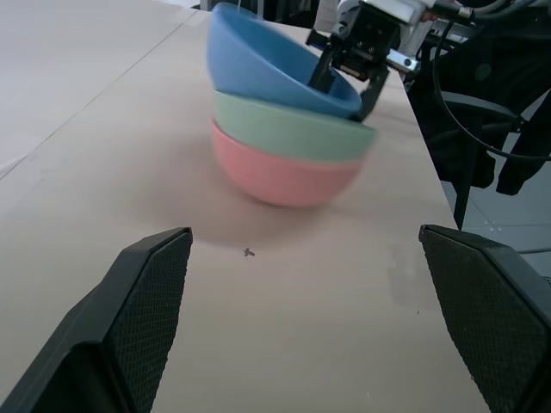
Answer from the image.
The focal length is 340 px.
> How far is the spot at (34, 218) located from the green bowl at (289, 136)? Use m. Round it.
~0.21 m
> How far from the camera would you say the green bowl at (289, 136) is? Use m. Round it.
~0.23 m
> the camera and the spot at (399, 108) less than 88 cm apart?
yes
